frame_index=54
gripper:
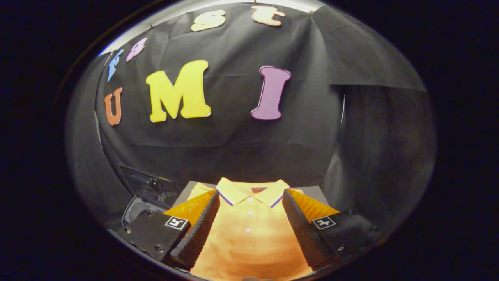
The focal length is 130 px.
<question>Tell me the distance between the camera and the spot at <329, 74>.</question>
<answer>16.1 in, roughly.</answer>
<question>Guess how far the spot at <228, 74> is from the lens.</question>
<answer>18.1 in from the camera.</answer>
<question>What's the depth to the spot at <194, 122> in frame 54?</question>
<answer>Roughly 21.6 in from the viewpoint.</answer>
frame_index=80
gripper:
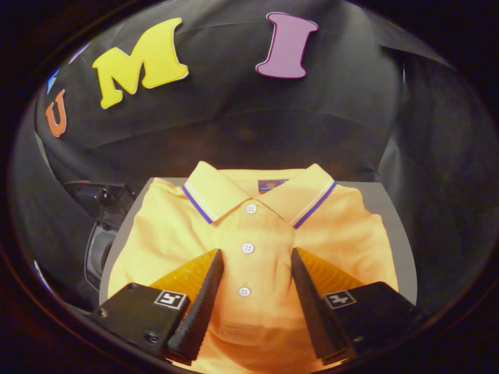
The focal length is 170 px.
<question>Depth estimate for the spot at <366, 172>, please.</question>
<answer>Its depth is about 19.8 in.</answer>
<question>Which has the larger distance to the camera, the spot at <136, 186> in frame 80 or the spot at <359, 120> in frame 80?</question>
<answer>I think the spot at <136, 186> in frame 80.</answer>
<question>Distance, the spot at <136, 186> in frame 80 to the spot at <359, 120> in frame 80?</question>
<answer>Close to 39.7 in.</answer>
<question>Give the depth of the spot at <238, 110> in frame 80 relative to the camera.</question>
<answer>The depth is 18.1 in.</answer>
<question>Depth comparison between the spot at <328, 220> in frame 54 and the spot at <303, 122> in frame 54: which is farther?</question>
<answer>Looks like the spot at <303, 122> in frame 54.</answer>
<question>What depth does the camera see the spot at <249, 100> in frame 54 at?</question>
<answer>Around 20.6 in.</answer>
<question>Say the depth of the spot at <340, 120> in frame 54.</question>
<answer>Depth: 19.0 in.</answer>
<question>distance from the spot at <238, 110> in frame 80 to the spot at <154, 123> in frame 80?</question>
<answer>Straight line: 11.3 in.</answer>
